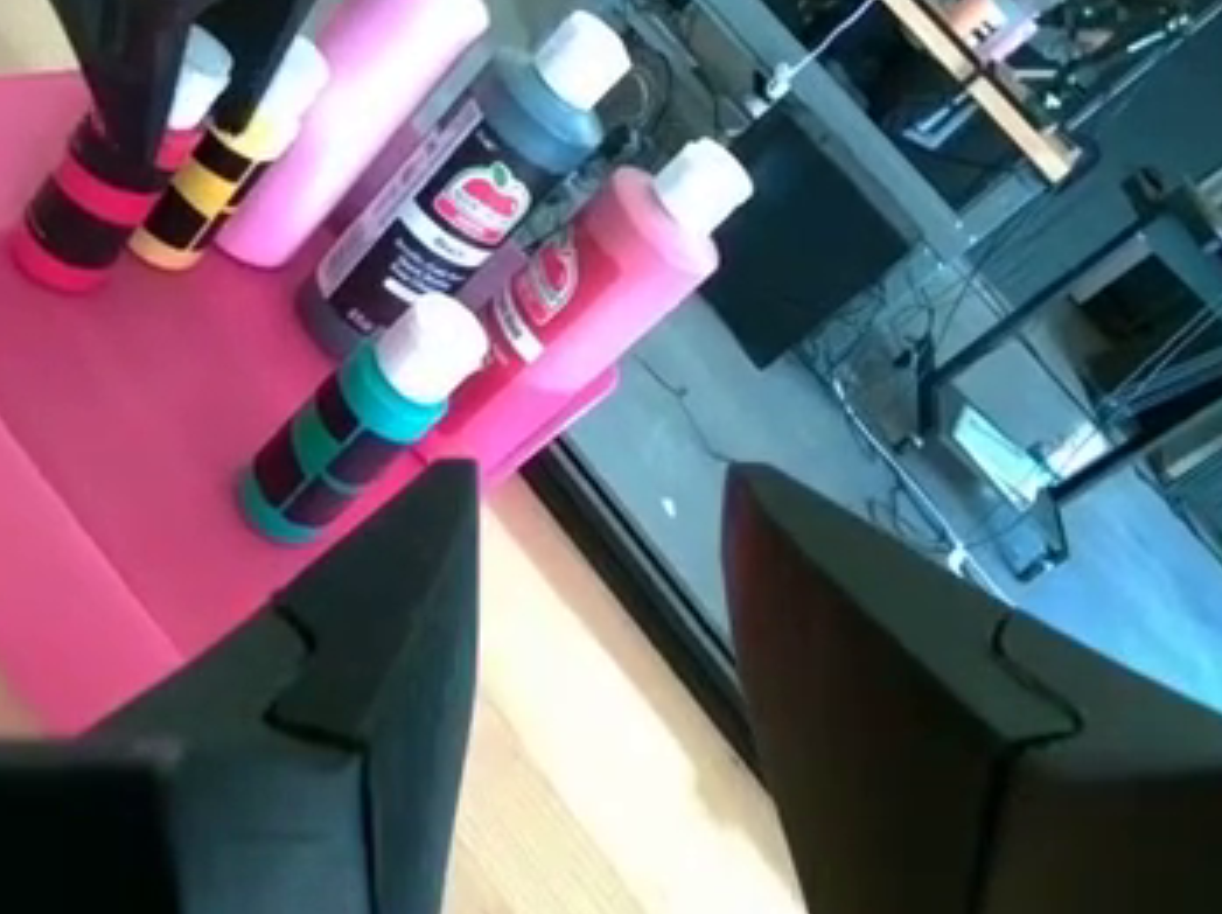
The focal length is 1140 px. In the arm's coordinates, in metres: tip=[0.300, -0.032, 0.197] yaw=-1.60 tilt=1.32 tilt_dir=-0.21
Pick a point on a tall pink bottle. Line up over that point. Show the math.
Tall pink bottle: pixel (607, 274)
Where the gripper would land: below the image
Error right in the image ≈ 0.108 m
Error up in the image ≈ 0.246 m
Image right, in the arm's axes = (cos(yaw), sin(yaw)) = (cos(-1.60), sin(-1.60)) = (-0.029, -1.000)
Image up, in the arm's axes = (-sin(yaw), cos(yaw)) = (1.000, -0.029)
Move = error right × image right + error up × image up = 0.108 × (-0.029, -1.000) + 0.246 × (1.000, -0.029) = (0.243, -0.115) m
Goal = tip + move = (0.300, -0.032) + (0.243, -0.115) = (0.543, -0.147) m
Distance to move = √(0.243² + (-0.115)²) = 0.269 m
Lined up already (within 0.02 m)? 0.269 ≥ 0.02, so no
